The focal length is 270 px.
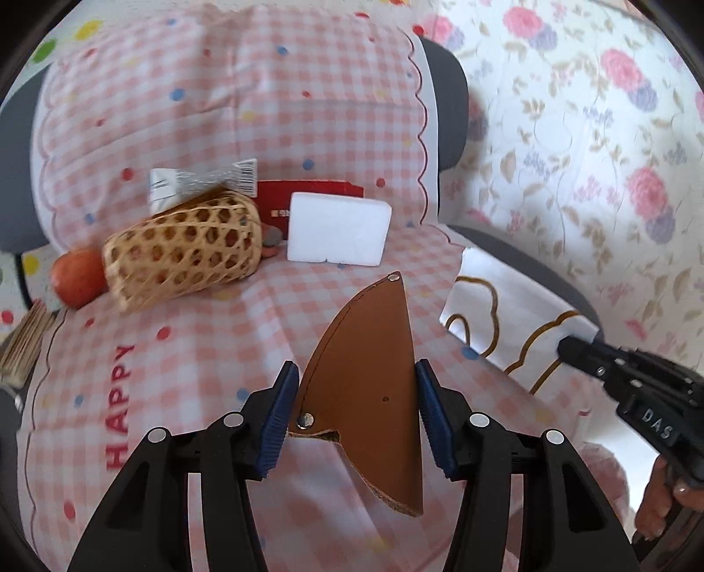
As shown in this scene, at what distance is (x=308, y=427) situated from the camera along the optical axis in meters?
0.096

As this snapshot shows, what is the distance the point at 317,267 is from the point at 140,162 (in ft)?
0.770

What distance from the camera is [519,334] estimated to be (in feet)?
0.550

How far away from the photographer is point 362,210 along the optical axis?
0.850ft

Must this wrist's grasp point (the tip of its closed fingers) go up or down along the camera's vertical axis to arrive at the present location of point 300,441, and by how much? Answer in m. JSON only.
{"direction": "down", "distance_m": 0.042}

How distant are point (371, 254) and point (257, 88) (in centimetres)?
23.4

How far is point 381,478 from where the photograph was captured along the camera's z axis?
0.268 ft

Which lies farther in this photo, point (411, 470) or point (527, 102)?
point (527, 102)

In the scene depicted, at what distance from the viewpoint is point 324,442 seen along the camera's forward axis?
132 millimetres

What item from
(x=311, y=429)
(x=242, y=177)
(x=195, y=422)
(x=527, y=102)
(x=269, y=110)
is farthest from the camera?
(x=527, y=102)

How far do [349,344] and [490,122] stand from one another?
65.8cm

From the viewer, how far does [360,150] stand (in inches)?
12.95

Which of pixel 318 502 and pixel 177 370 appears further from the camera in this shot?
pixel 177 370

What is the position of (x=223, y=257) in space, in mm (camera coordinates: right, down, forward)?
(-110, -35, 207)

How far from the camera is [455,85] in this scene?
33.2 centimetres

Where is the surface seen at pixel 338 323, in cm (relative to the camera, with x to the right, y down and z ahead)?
(-0.8, 1.2, 14.2)

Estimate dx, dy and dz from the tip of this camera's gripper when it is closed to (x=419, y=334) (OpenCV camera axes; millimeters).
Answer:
(54, -6, 85)

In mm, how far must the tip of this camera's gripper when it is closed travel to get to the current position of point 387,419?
36

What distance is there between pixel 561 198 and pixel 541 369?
502 mm

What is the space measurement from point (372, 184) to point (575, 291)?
0.341 metres

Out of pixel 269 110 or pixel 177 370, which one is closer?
pixel 177 370

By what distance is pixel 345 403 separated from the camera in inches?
4.09

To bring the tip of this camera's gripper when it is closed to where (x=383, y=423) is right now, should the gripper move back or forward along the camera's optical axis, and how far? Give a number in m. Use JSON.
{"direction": "back", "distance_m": 0.032}

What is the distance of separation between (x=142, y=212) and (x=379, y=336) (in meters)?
0.292

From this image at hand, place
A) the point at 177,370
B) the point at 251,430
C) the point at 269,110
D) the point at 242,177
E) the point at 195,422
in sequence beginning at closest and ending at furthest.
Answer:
the point at 251,430 → the point at 195,422 → the point at 177,370 → the point at 242,177 → the point at 269,110

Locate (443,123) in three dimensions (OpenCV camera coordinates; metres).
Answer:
(0.144, -0.286, 0.355)

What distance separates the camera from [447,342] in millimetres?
212
